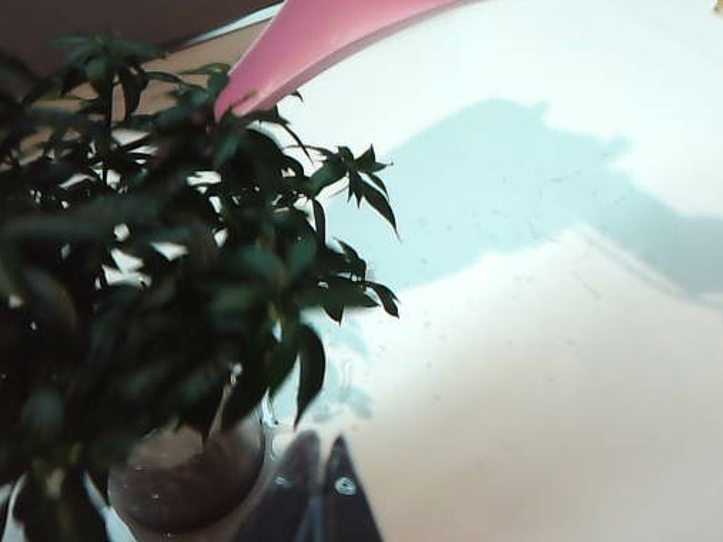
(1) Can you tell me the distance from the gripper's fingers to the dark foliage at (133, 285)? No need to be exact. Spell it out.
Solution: fourteen centimetres
